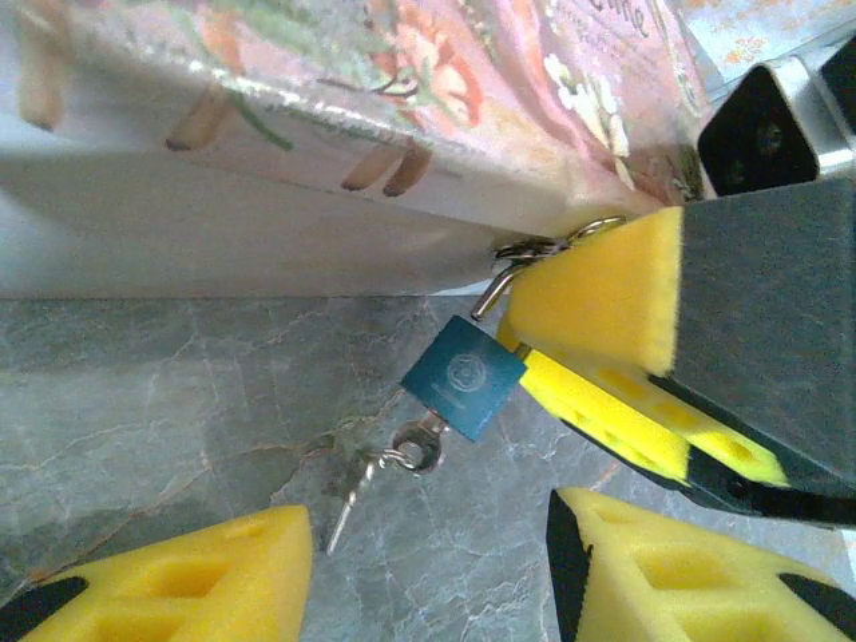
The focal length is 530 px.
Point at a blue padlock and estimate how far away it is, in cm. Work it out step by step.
Position in the image: (464, 375)
Endpoints: (436, 414), (494, 340)
Size in the image = √((494 - 436)² + (414 - 340)²) = 94 px
True size ≈ 2.4 cm
Depth = focal length · true size / size in the image = 530 · 2.4 / 94 = 13.5 cm
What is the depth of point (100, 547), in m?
0.106
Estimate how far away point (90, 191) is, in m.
0.071
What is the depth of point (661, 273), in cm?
9.9
